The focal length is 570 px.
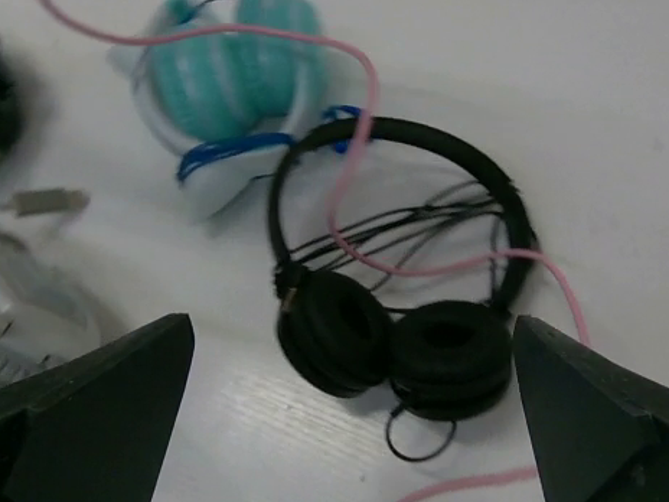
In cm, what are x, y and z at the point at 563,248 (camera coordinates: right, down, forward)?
(14.3, -0.1, 34.6)

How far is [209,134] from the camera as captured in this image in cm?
38.5

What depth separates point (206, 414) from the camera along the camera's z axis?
34.9 centimetres

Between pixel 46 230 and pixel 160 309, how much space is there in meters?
0.122

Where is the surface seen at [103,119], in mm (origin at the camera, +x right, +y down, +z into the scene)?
(-187, -107, 470)

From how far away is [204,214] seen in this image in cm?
38.5

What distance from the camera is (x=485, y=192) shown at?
368 mm

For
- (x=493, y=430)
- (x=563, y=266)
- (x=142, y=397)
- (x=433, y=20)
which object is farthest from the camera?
(x=433, y=20)

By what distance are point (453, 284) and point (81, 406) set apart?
27.9cm

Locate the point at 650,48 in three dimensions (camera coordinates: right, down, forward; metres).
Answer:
(0.229, -0.147, 0.394)

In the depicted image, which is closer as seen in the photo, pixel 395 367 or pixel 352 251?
pixel 395 367

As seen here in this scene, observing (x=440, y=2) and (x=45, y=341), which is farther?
(x=440, y=2)

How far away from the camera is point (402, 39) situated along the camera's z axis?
44.3 centimetres

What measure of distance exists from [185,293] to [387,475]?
0.178 metres

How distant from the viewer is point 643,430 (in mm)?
75

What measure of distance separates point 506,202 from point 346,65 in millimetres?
179

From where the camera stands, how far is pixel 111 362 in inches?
4.29

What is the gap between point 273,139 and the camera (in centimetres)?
36.6

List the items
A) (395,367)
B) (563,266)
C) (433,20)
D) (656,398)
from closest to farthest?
(656,398)
(395,367)
(563,266)
(433,20)

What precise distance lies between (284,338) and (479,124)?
0.689ft

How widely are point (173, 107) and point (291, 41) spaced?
0.089m

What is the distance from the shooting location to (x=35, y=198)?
413mm

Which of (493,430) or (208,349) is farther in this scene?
(208,349)
